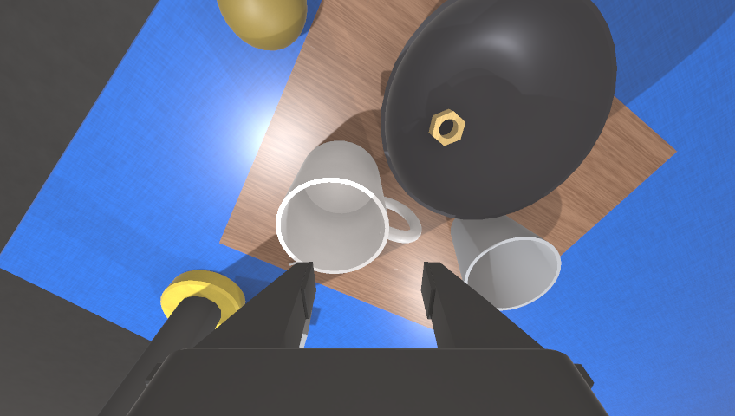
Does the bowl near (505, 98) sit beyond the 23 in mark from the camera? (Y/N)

N

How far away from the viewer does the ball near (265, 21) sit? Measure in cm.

About 16.8 cm.

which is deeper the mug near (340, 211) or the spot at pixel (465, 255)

Probably the mug near (340, 211).

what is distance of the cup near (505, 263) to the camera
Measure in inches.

11.3 in.

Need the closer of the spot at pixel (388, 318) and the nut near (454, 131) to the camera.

Going with the nut near (454, 131).

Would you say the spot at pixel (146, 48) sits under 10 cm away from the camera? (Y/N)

N

